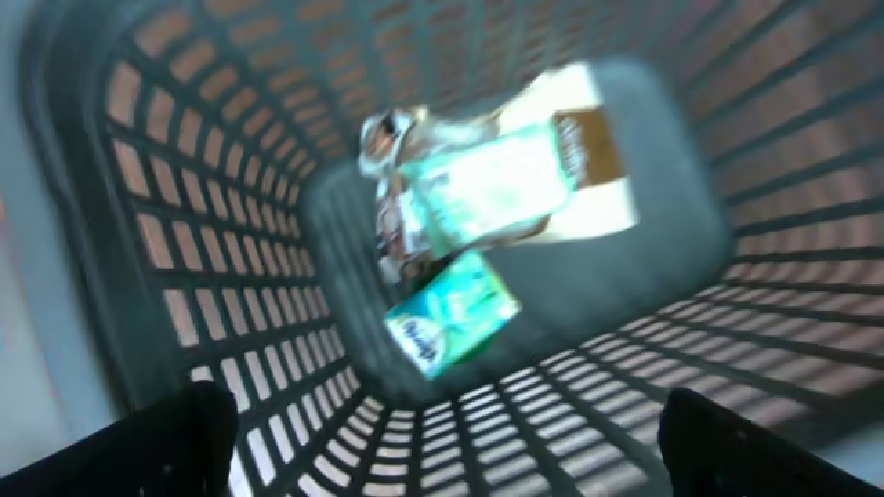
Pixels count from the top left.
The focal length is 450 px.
Along whichever side is longest, how long is the teal pack at [456, 312]?
75 millimetres
Does the teal pack at [456, 312] fit in 100 millimetres of space side to side?
yes
How much distance separates the camera from the teal pack at [456, 312]?
285 millimetres
